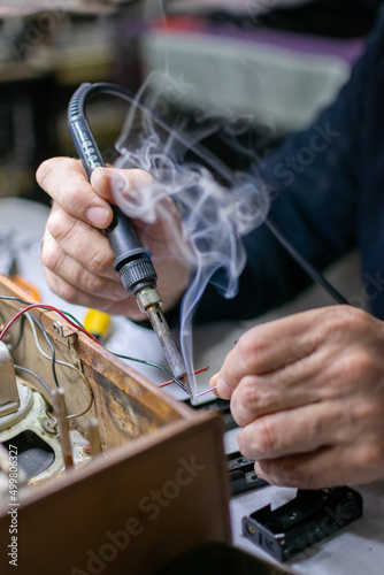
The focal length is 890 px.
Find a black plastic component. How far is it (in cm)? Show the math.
Pixel: (121, 225)
Opposite edges: (77, 90), (139, 290)
Size in pixels = √((139 − 77)² + (290 − 90)²) = 209 px
Physical size ≈ 12.1 cm
Distance = focal length × physical size / size in pixels = 890 × 12.1 / 209 = 51.5 cm
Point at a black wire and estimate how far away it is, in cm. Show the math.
Pixel: (152, 365)
Opposite edges: (108, 350), (186, 391)
Size in pixels = √((186 − 108)² + (391 − 350)²) = 88 px
Physical size ≈ 5.5 cm
Distance = focal length × physical size / size in pixels = 890 × 5.5 / 88 = 55.6 cm
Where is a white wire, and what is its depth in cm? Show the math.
Pixel: (60, 363)
Opposite edges: (24, 314), (90, 408)
Size in pixels = √((90 − 24)² + (408 − 314)²) = 115 px
Physical size ≈ 6.1 cm
Distance = focal length × physical size / size in pixels = 890 × 6.1 / 115 = 47.2 cm
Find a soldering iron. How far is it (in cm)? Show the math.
Pixel: (128, 237)
Opposite edges: (77, 90), (190, 396)
Size in pixels = √((190 − 77)² + (396 − 90)²) = 326 px
Physical size ≈ 18.4 cm
Distance = focal length × physical size / size in pixels = 890 × 18.4 / 326 = 50.2 cm
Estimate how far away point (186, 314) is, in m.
0.627
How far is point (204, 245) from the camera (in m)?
0.652
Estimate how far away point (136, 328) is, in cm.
62.7
